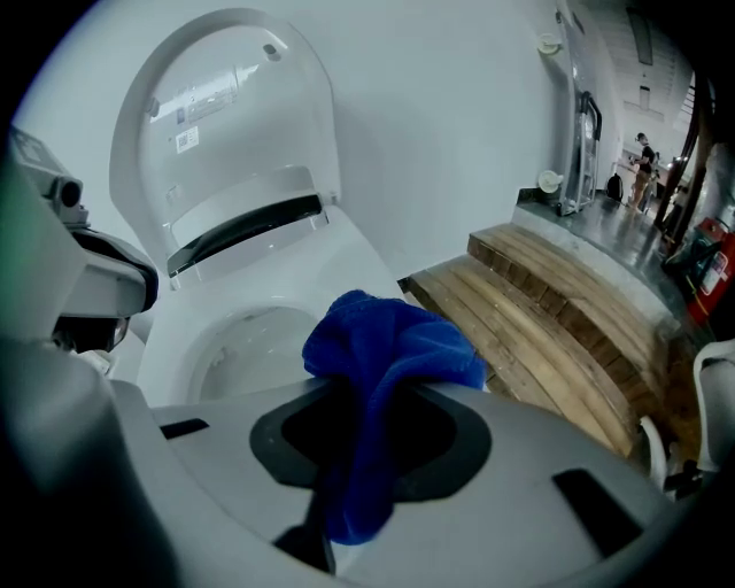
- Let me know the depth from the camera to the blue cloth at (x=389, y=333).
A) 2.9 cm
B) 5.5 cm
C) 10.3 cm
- C
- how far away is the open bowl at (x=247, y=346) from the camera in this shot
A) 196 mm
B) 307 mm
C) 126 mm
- B
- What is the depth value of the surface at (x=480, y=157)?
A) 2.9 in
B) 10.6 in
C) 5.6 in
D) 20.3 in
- D
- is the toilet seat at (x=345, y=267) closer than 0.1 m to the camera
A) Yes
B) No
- B
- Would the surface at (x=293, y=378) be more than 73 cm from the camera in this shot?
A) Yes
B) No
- B
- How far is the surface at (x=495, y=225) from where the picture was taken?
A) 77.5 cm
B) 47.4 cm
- A
